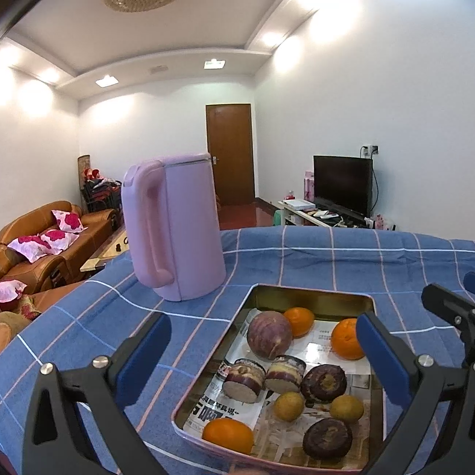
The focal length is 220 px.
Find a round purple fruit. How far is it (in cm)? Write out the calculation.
Pixel: (269, 334)
Opposite edges: (248, 346), (289, 322)
Span in pixels = sqrt((289 - 248)^2 + (346 - 322)^2) = 48 px
Physical span ≈ 4.6 cm
Distance from the camera = focal length * physical span / span in pixels = 220 * 4.6 / 48 = 21.1 cm
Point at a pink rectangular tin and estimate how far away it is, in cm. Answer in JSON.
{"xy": [307, 294], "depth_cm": 25.9}
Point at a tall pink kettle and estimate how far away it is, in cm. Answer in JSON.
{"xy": [174, 227], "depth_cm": 28.2}
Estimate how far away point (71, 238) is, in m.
1.733
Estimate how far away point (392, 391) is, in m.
0.062
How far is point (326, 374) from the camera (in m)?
0.166
